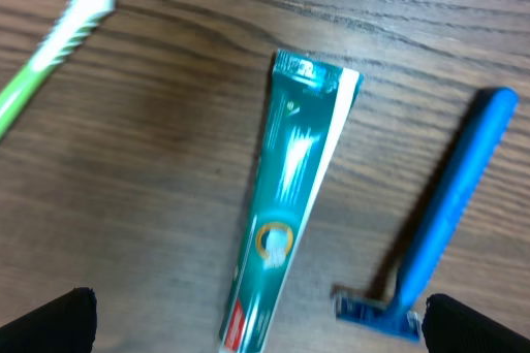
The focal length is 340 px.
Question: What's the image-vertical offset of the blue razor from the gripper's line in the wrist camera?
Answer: down: 0.046 meters

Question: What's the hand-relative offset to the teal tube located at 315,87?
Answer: right: 0.020 meters, up: 0.051 meters, forward: 0.057 meters

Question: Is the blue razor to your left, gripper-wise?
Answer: no

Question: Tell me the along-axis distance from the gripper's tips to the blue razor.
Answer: 0.036 meters

